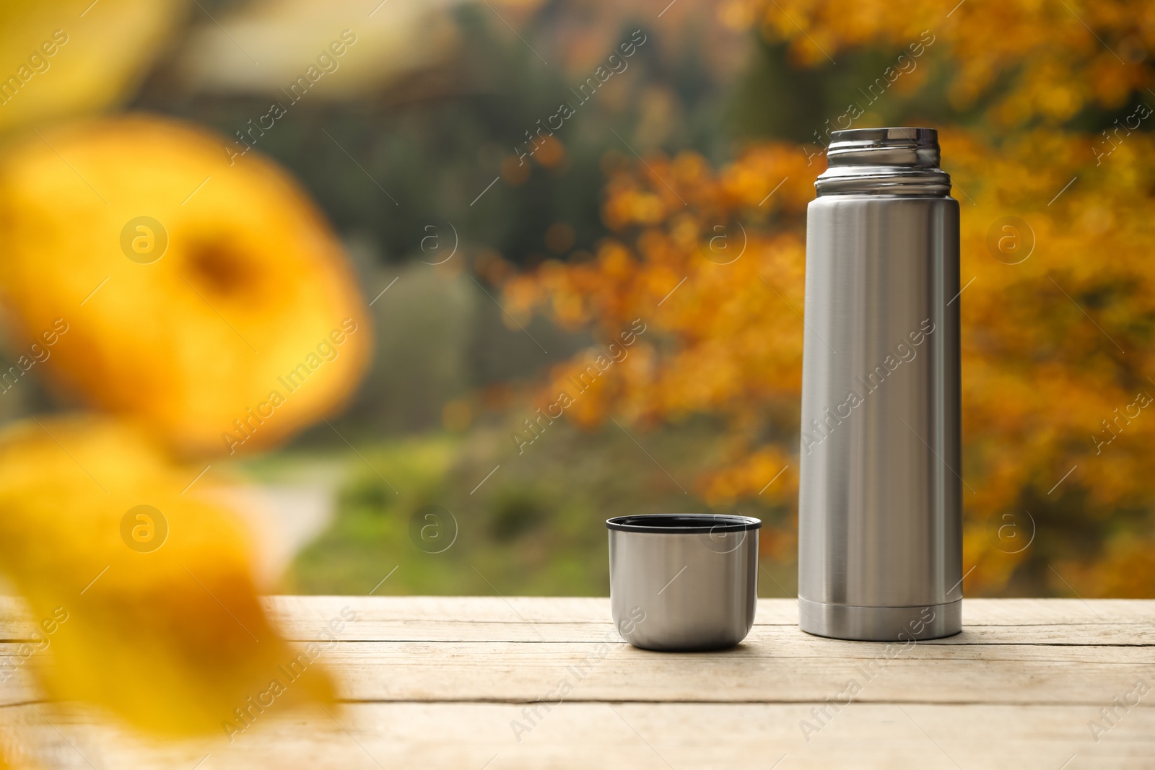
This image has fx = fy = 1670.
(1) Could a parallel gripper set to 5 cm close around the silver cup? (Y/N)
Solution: N.
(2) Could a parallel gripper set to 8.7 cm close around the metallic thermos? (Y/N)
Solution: Y.
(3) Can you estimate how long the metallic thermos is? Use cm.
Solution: 22.2
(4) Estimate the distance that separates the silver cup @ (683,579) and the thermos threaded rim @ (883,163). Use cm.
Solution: 20.4
